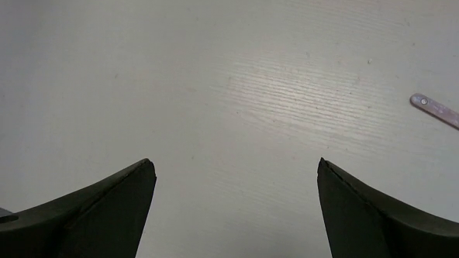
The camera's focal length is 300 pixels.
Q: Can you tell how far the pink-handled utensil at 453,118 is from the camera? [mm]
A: Approx. 295 millimeters
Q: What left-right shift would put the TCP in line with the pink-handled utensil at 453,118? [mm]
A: 207 millimeters right
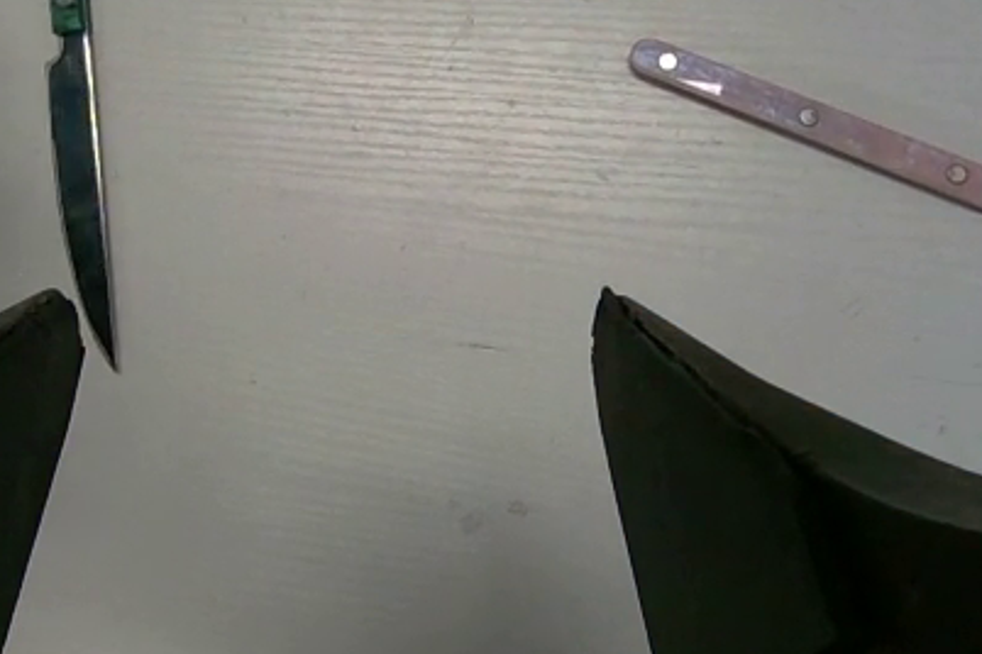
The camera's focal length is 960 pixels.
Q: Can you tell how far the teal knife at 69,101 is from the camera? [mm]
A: Approx. 341 millimeters
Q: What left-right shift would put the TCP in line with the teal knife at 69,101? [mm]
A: 104 millimeters left
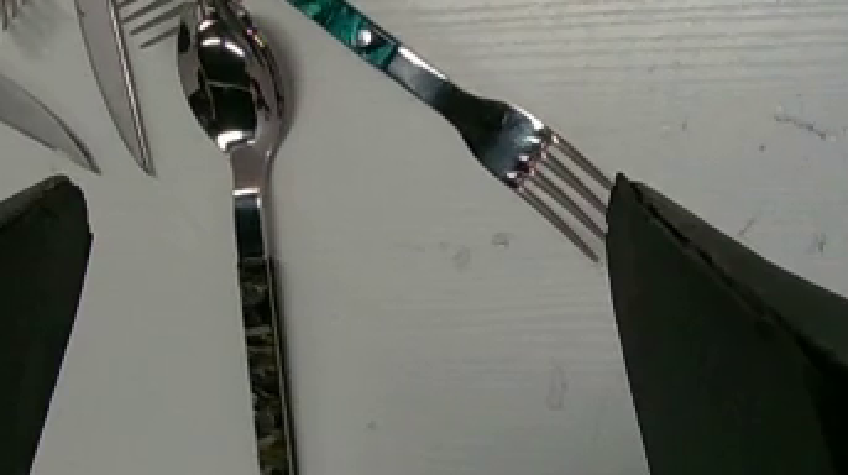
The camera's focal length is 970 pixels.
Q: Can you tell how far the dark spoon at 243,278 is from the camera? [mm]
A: Approx. 351 millimeters
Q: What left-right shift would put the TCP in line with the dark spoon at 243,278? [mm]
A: 46 millimeters left
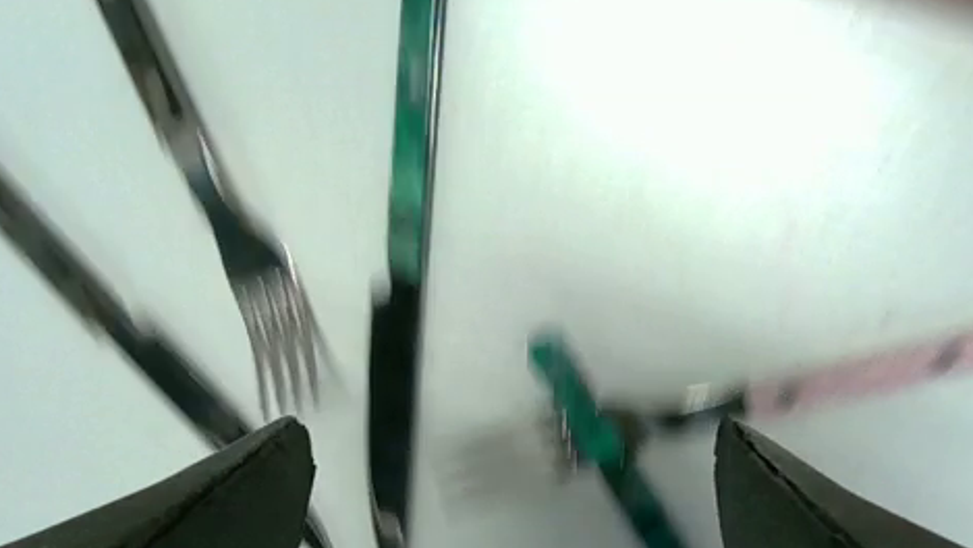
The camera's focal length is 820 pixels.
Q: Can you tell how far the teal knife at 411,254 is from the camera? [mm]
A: Approx. 266 millimeters
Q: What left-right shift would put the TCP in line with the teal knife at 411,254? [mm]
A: 38 millimeters left
